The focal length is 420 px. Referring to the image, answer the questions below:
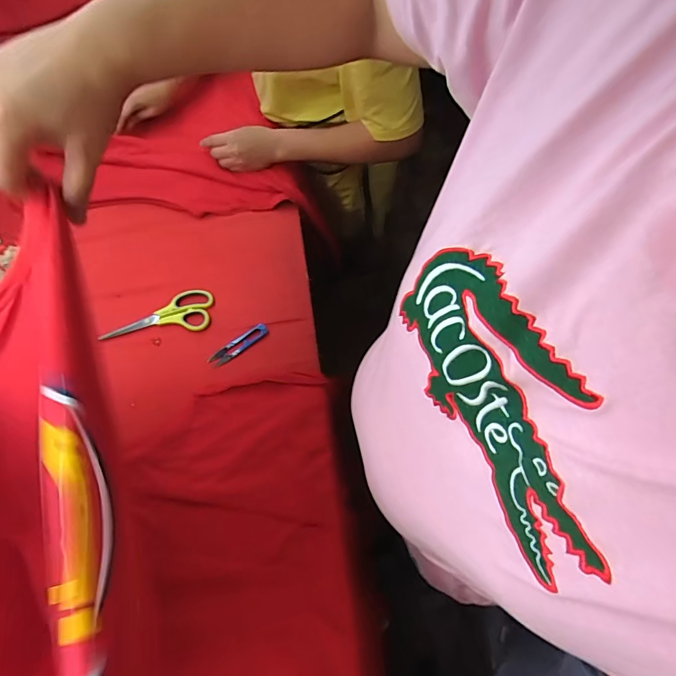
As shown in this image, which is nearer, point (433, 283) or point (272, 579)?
point (433, 283)

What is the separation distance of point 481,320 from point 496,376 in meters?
0.04

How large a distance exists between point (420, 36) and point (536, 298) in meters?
0.22

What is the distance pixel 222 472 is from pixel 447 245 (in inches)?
18.85

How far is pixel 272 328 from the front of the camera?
2.261 ft

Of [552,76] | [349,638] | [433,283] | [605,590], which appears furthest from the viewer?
[349,638]

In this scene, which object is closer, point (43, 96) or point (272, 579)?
point (43, 96)

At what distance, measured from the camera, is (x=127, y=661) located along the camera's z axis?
1.644 ft

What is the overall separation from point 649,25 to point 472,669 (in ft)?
4.02

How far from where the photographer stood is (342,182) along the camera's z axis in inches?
35.48

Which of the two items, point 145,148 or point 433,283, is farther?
point 145,148

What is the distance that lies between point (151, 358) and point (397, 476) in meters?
0.47

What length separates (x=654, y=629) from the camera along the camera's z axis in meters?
0.19

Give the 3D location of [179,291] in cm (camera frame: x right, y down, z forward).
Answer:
(-26.7, -7.8, 71.1)

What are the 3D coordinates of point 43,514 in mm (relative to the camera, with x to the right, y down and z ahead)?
(-239, 144, 342)

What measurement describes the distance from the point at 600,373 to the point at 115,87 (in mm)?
376

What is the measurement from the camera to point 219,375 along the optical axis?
662 millimetres

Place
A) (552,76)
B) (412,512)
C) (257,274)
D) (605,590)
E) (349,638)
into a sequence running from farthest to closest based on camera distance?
1. (257,274)
2. (349,638)
3. (412,512)
4. (552,76)
5. (605,590)

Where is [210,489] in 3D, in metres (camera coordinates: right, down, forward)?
(-0.181, 0.214, 0.597)

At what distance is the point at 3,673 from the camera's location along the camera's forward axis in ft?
0.94

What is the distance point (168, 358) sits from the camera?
0.68 metres

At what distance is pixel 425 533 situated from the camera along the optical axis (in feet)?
1.13

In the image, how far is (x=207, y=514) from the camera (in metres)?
0.58
